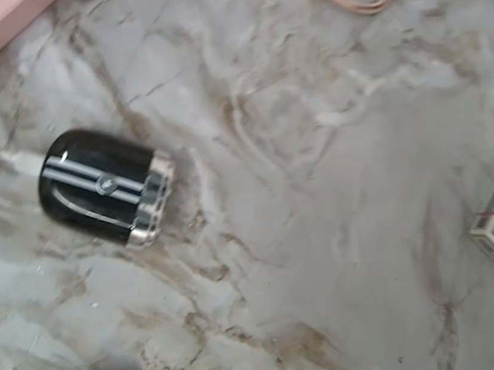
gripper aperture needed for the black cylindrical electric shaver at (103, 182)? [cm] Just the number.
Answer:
6.8
